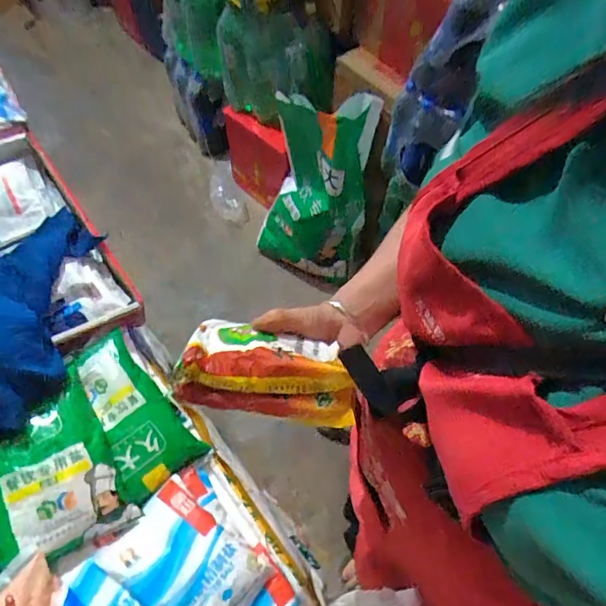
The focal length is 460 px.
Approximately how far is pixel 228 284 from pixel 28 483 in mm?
1122

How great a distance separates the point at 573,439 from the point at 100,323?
56.0 cm

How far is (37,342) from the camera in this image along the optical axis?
55.9cm

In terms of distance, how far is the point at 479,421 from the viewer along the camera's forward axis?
0.229m

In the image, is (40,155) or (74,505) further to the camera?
(40,155)

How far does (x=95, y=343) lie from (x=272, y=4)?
931 millimetres

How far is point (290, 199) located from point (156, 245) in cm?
44.4

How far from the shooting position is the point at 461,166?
0.854 ft

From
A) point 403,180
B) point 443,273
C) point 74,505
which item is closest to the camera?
point 443,273

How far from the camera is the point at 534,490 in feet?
0.654

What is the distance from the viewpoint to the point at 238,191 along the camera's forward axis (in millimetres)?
1597

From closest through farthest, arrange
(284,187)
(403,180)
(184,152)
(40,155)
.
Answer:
(40,155) < (403,180) < (284,187) < (184,152)

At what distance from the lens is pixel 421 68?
2.783 ft

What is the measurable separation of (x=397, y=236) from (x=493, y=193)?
233mm

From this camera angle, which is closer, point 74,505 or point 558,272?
point 558,272

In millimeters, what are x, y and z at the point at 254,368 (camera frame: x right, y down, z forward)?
(-35, 48, 336)

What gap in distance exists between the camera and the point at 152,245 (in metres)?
1.419

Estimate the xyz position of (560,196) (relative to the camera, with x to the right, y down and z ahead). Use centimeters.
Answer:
(12.1, -5.0, 21.3)

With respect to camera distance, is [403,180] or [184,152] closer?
[403,180]

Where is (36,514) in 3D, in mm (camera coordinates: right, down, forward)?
(-279, 222, 481)

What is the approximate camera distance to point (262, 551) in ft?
1.786

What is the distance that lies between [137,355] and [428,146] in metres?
0.751

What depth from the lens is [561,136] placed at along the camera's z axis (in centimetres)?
21.0
